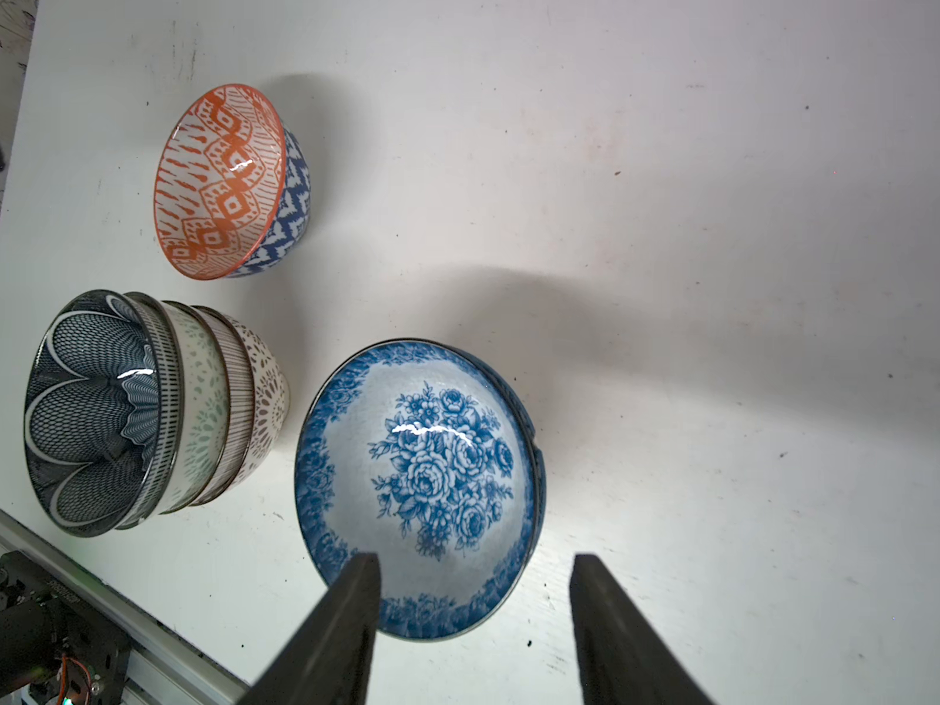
> How far off are the gripper fingertips from the blue floral bowl @ (418, 476)? If something is missing from the image, reply 'none'.
Around 12.9 cm, I'd say.
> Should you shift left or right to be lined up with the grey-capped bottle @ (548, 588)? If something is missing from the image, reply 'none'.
none
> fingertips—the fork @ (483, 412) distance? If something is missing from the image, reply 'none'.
none
